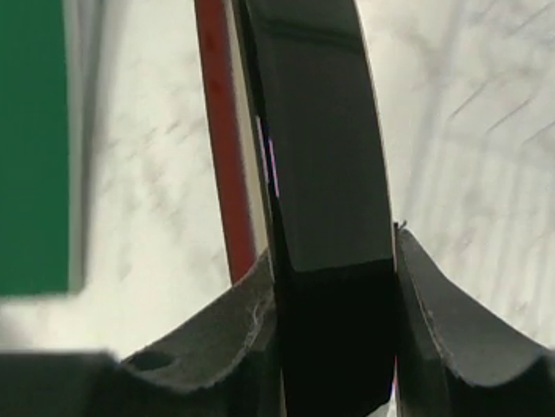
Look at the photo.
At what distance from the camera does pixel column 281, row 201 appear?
9.8 centimetres
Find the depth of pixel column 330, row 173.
10.3 centimetres
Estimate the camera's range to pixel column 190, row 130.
51.4 centimetres
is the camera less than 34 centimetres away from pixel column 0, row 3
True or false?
false
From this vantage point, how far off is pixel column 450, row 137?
48.7 centimetres
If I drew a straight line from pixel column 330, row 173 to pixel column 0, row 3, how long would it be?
46.7 centimetres
